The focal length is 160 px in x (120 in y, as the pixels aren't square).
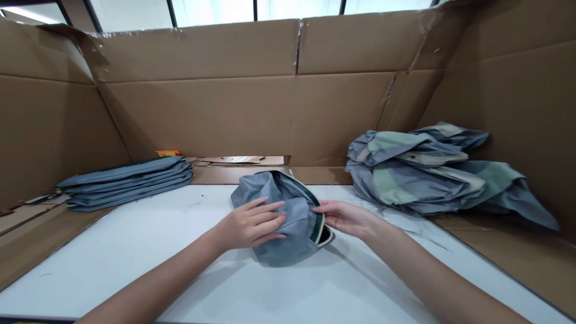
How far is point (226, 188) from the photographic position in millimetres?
535

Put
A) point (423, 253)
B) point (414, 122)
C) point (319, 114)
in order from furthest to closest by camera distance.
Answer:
point (414, 122), point (319, 114), point (423, 253)

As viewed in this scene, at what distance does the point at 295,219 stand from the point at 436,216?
0.38 metres

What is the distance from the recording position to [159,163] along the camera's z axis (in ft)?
1.51

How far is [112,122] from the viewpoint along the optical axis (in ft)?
1.69

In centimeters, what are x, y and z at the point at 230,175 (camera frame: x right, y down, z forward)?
(-23.2, 7.2, 63.4)

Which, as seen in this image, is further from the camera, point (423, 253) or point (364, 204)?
point (364, 204)

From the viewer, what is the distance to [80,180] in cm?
33.4

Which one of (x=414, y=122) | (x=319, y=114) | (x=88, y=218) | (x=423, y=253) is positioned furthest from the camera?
(x=414, y=122)

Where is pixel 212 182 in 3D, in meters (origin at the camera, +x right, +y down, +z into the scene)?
(-0.280, 0.101, 0.566)

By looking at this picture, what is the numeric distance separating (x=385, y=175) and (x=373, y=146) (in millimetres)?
115

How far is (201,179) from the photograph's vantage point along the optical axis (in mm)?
581

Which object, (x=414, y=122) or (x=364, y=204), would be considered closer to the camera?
(x=364, y=204)

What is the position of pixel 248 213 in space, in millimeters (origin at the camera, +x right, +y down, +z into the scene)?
(-64, 109, 253)

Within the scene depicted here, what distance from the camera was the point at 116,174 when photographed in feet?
1.26

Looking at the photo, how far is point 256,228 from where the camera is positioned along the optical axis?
0.765ft

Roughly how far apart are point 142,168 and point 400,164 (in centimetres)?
78.1

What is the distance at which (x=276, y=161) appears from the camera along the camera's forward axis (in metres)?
0.76

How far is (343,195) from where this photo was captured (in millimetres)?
537

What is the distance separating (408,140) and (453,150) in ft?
0.30

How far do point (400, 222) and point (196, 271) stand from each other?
1.456ft

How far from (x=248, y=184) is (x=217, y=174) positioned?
1.003 ft
